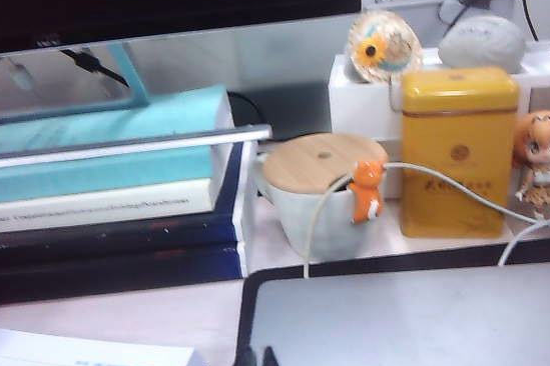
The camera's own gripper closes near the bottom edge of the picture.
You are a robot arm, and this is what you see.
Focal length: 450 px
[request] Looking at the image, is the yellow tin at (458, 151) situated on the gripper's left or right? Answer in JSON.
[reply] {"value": "right"}
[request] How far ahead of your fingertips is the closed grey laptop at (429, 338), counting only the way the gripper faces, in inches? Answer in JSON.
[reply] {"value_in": 4.6}
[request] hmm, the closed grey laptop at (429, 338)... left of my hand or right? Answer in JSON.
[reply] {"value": "right"}
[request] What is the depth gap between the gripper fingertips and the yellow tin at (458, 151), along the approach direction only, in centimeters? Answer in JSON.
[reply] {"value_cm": 25.7}
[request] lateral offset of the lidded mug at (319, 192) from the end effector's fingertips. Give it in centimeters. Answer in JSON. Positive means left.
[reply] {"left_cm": -1.5}
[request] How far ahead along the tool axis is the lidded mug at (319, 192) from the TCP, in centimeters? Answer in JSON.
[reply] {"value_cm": 22.1}
